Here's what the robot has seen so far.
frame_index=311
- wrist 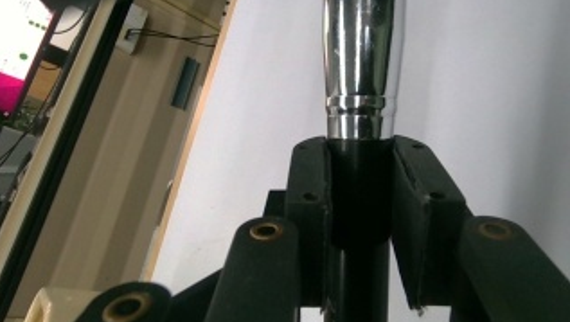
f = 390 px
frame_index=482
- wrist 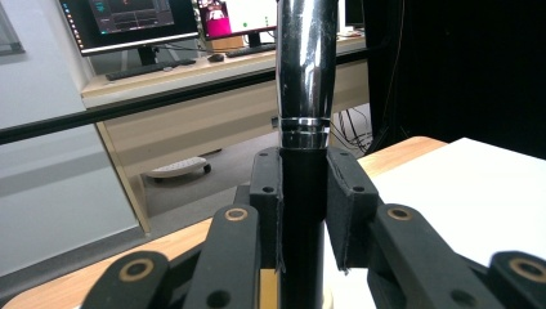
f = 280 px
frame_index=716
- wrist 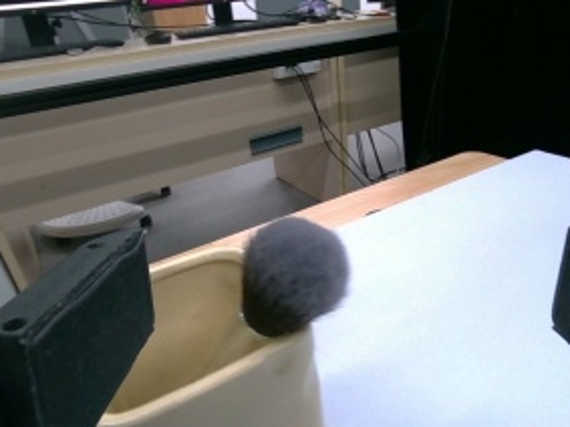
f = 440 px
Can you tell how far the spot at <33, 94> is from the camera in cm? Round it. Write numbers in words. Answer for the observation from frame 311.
One hundred sixty-seven centimetres.
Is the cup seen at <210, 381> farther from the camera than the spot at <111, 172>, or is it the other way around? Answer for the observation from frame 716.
The spot at <111, 172>.
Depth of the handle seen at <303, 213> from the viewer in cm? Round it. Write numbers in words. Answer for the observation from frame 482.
Ten centimetres.
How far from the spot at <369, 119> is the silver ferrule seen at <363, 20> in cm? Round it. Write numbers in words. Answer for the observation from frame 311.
Two centimetres.
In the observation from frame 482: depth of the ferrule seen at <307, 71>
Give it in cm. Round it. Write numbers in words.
Nine centimetres.
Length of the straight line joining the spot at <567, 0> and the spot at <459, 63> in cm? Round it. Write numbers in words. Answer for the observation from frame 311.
Five centimetres.
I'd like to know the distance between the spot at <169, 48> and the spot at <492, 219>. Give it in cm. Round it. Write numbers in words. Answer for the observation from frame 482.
One hundred eighty-five centimetres.
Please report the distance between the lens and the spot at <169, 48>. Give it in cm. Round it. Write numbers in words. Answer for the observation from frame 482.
One hundred seventy-six centimetres.
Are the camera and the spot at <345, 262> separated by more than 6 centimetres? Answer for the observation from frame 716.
Yes.
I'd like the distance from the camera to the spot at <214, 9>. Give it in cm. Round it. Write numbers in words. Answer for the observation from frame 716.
One hundred seventy-one centimetres.
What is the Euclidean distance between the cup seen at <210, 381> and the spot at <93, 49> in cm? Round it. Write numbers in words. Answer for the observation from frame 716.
One hundred forty-four centimetres.
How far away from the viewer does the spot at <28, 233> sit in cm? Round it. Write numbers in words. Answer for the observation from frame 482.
One hundred nineteen centimetres.
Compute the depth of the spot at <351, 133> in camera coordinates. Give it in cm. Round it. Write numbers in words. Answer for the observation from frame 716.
One hundred seventy-four centimetres.
